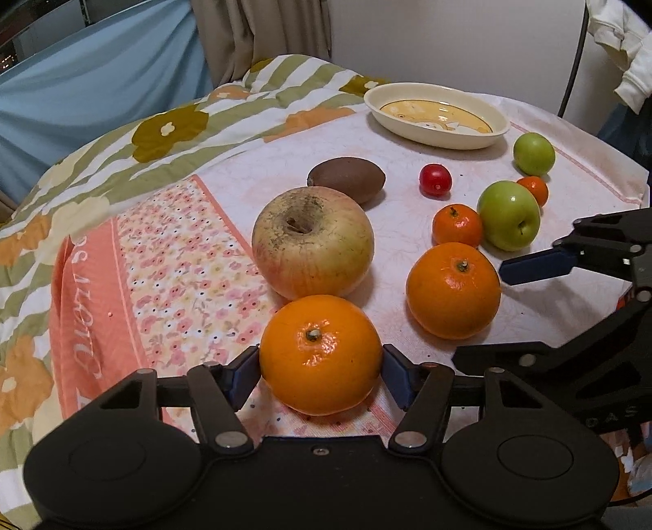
the surface at <66, 335> z-depth (inches) = 5.8
the surface at <347, 265> z-depth (inches) = 6.4
deeper of the surface at <487, 300> and the surface at <238, 250> = surface at <238, 250>
depth reading for the surface at <419, 38> (inches) = 33.9
the surface at <396, 363> vs the surface at <337, 144> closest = surface at <396, 363>
the surface at <419, 38> / the surface at <396, 363> distance (inches) = 50.8
